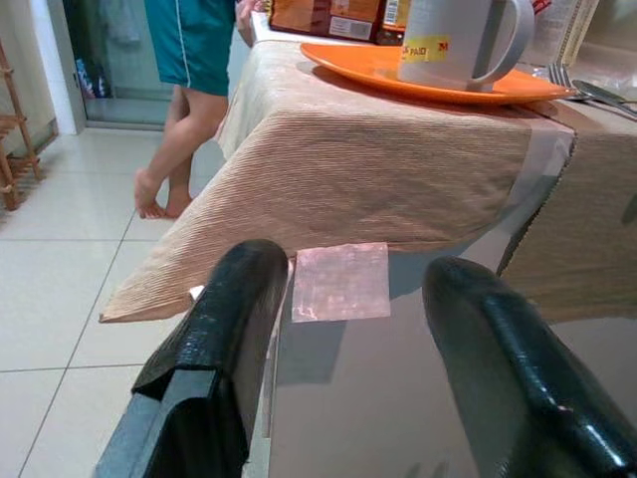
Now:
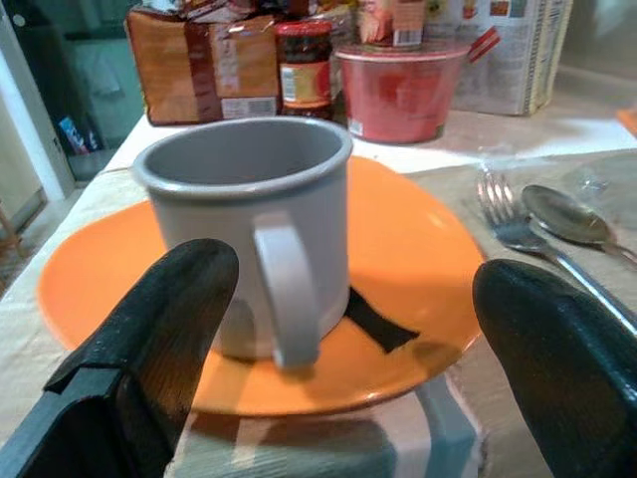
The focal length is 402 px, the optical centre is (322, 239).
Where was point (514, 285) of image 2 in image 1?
on the gripper
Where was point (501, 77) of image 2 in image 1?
[545, 33]
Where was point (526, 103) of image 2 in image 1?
[559, 57]
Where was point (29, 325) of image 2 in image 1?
[301, 76]
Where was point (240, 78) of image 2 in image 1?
[350, 1]
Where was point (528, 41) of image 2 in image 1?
[571, 6]
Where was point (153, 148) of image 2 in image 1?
out of view
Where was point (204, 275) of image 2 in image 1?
on the gripper
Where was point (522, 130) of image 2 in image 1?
hidden
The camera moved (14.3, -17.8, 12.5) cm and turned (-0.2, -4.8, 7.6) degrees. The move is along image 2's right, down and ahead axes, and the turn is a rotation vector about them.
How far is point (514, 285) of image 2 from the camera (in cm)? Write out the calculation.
Same point in image 1: it moves with the camera, so can't triangulate
Depth by eye ≈ 8.6 cm
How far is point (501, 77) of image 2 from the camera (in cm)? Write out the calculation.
Same point in image 1: (545, 33)
Lens distortion: small
Corrected for the turn = (545, 33) rotated by (0.2, 4.8, -7.6) degrees = (560, -10)
Disparity in y = -10 − 77 = -87 px
Pixels from centre = -10 − 239 = -249 px
Depth = (focal length × move down − pixels from centre × move ahead) / disparity = (402 × (-17.8) − (-249) × 12.5) / (-87) = (-7155.6 − (-3112.5)) / (-87) = -4043.1 / (-87) = 46.5 cm
